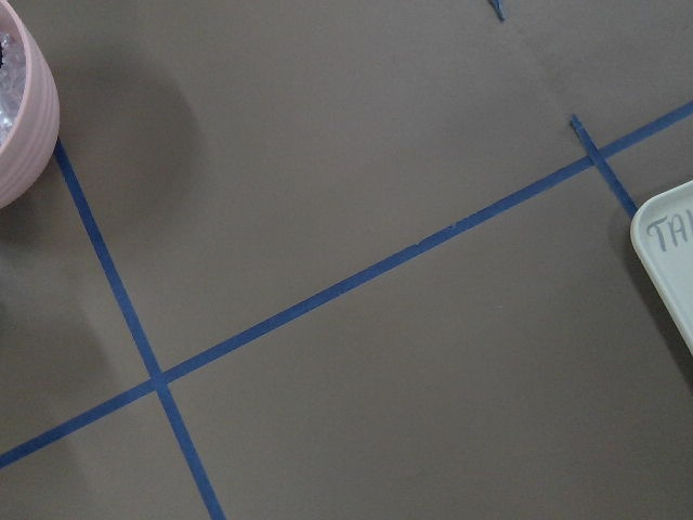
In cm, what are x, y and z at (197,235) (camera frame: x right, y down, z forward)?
(-12.4, -2.3, 42.0)

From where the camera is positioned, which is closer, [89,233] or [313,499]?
[313,499]

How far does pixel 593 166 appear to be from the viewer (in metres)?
0.42

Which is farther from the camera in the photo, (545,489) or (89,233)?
(89,233)

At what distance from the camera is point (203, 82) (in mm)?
445

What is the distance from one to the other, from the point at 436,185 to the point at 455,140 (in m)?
0.04

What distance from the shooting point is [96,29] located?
0.46m

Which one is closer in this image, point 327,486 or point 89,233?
point 327,486

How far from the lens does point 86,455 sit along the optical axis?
0.39m

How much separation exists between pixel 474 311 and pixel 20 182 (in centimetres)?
36.3

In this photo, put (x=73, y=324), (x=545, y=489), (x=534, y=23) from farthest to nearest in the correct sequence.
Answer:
(x=534, y=23) → (x=73, y=324) → (x=545, y=489)

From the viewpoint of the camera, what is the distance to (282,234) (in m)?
0.42

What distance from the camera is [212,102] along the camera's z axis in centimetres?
44.1

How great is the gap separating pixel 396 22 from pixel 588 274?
272 millimetres

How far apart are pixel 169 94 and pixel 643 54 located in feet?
1.36

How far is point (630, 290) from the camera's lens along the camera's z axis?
1.301 ft

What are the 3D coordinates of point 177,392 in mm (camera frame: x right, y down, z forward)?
(-134, 102, 398)

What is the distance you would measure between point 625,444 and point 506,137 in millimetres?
258

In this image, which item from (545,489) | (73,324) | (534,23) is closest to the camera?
(545,489)

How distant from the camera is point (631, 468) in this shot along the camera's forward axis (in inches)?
14.70

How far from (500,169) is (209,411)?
1.003 ft

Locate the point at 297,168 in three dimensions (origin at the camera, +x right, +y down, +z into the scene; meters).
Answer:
(-0.042, -0.080, 0.427)

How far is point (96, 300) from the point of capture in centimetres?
41.4
